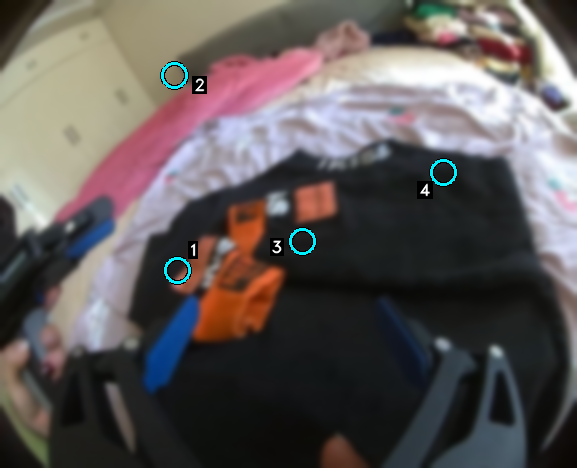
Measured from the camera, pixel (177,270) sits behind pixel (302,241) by 1.2 inches.
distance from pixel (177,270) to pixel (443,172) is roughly 12.4 inches
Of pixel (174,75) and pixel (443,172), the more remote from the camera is pixel (174,75).
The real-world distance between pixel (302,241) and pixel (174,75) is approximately 103.5 inches.
